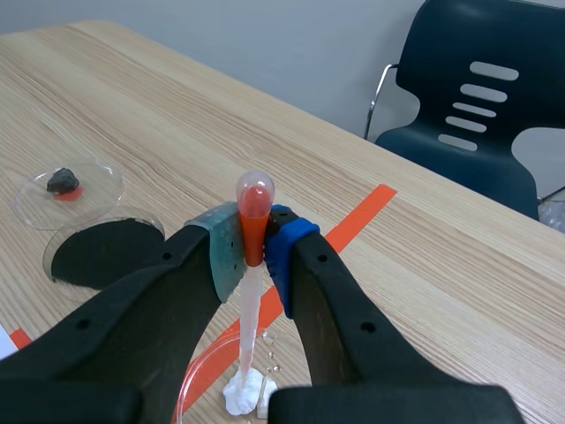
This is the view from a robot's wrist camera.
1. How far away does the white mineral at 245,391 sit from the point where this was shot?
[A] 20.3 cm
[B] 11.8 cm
[A] 20.3 cm
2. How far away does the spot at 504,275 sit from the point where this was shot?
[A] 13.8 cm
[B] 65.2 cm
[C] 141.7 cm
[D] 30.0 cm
[D] 30.0 cm
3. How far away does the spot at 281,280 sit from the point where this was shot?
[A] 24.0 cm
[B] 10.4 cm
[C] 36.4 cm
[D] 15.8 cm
[B] 10.4 cm
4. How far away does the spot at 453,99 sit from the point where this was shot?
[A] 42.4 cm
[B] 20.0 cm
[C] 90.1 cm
[C] 90.1 cm
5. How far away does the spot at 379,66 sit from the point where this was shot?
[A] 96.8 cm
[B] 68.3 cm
[A] 96.8 cm
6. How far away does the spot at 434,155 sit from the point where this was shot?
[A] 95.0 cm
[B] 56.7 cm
[A] 95.0 cm
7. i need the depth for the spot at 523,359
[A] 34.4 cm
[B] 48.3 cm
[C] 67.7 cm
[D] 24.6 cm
[D] 24.6 cm
